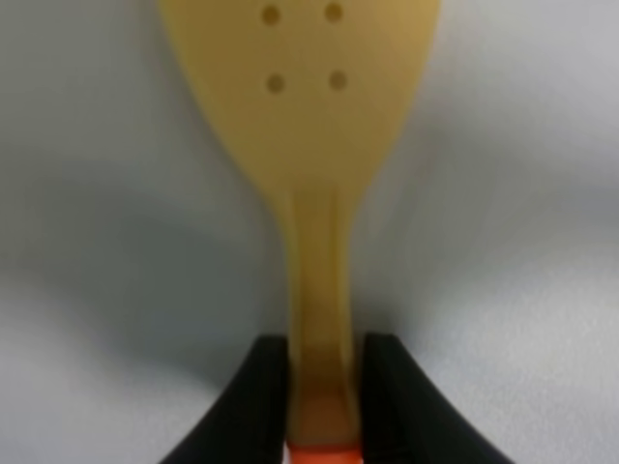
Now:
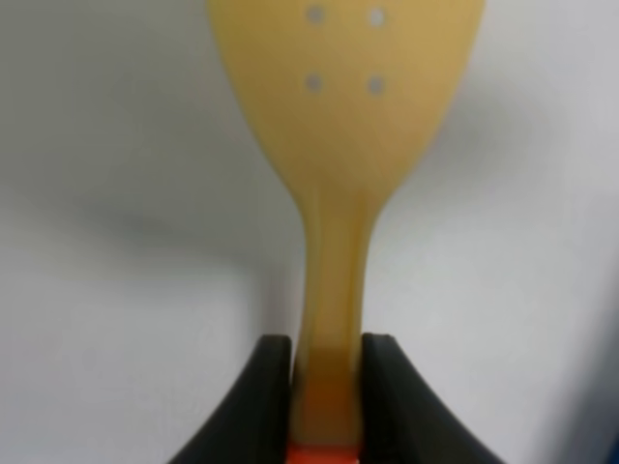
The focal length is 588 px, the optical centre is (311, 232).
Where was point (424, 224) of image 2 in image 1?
[510, 229]
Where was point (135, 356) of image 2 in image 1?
[103, 371]
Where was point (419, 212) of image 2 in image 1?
[506, 212]
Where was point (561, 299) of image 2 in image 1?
out of view
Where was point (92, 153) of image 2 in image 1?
[54, 91]
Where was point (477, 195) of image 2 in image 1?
[589, 196]
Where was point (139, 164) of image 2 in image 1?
[122, 113]
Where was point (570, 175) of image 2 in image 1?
out of view
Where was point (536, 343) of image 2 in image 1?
out of view
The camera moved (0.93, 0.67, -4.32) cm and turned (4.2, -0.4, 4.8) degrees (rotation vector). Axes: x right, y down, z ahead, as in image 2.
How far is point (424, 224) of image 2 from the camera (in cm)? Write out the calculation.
Match in image 1: (510, 229)
Lens distortion: small
Without the rotation = (510, 229) rotated by (-4.2, 0.4, -4.8) degrees = (516, 255)
Parallax in x = 516 − 424 = 92 px
Pixels from centre = 516 − 311 = 205 px
Depth = (focal length × move right − pixels from centre × move ahead) / parallax = (588 × 0.93 − 205 × (-4.32)) / 92 = (546.84 − (-885.6)) / 92 = 1432.44 / 92 = 15.6 cm
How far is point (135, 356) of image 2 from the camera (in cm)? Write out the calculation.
Match in image 1: (103, 371)
Lens distortion: small
Without the rotation = (103, 371) rotated by (-4.2, 0.4, -4.8) degrees = (118, 434)
Parallax in y = 434 − 356 = 78 px
Pixels from centre = 434 − 232 = 202 px
Depth = (focal length × move down − pixels from centre × move ahead) / parallax = (588 × 0.67 − 202 × (-4.32)) / 78 = (393.96 − (-872.64)) / 78 = 1266.6 / 78 = 16.2 cm
